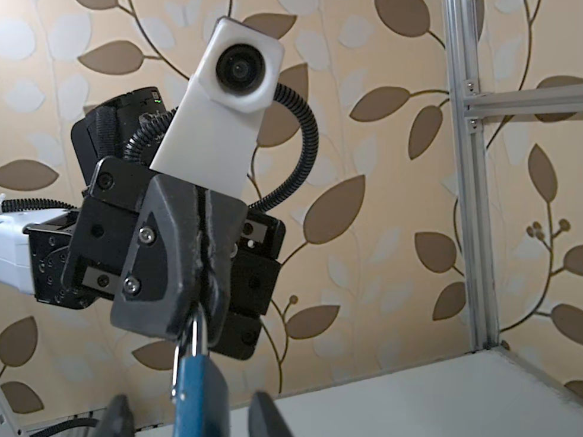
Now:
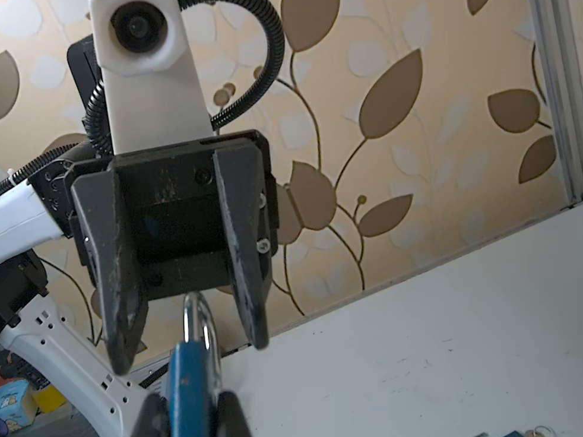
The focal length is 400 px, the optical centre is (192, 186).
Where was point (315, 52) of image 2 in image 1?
[277, 151]
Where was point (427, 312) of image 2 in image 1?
[335, 425]
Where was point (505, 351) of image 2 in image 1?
out of view
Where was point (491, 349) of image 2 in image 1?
out of view
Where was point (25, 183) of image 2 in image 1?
moved
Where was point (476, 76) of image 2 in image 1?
[407, 213]
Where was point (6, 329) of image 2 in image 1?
out of view
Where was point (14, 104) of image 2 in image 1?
out of view
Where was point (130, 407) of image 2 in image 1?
out of view
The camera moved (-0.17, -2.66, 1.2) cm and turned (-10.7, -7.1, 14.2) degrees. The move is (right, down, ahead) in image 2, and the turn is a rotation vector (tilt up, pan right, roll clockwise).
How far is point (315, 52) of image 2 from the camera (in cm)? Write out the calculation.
In image 1: (277, 151)
Lens distortion: small, but non-square pixels can throw off triangulation
Depth ≈ 66.7 cm
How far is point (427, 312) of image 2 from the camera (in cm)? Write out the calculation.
In image 1: (335, 425)
Lens distortion: small, but non-square pixels can throw off triangulation
Depth ≈ 62.6 cm
